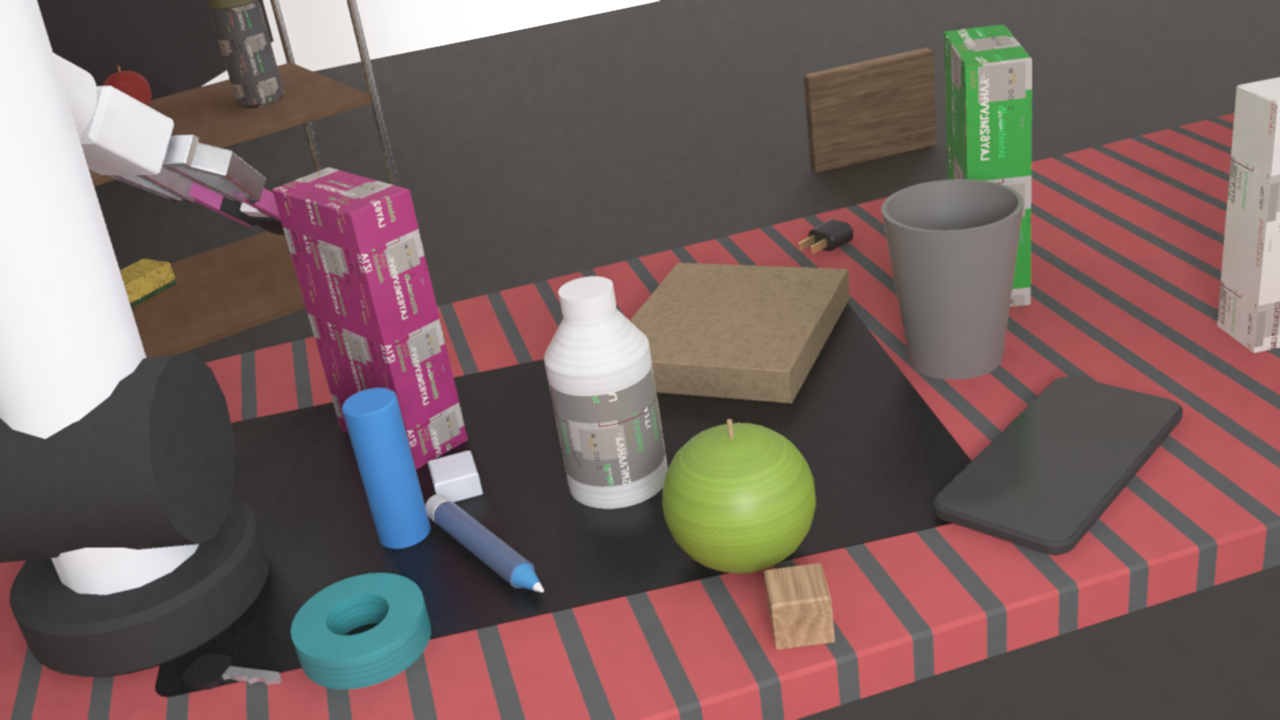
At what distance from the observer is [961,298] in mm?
774

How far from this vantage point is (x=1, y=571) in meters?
0.764

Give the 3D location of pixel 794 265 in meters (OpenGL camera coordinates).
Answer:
(0.120, 0.073, -0.993)

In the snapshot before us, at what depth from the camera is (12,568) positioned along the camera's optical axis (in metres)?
0.766

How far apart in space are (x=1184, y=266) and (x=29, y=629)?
0.765m

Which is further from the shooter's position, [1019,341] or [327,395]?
[327,395]

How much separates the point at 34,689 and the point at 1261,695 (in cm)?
137.9

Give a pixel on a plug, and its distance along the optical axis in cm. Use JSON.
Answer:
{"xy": [828, 236], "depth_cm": 99.9}

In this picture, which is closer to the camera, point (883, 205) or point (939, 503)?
point (939, 503)

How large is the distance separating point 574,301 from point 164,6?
4.618m

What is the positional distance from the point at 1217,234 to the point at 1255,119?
0.219m

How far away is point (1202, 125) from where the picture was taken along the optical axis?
113.6 cm

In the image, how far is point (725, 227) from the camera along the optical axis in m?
3.021

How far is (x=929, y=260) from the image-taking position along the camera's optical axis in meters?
0.765

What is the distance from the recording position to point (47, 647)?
656 mm

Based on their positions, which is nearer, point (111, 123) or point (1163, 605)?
point (111, 123)

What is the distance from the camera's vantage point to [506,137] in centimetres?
387.6

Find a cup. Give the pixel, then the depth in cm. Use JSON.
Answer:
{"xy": [954, 272], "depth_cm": 76.4}

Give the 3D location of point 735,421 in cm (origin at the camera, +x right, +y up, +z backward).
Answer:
(5.9, -3.8, -80.0)
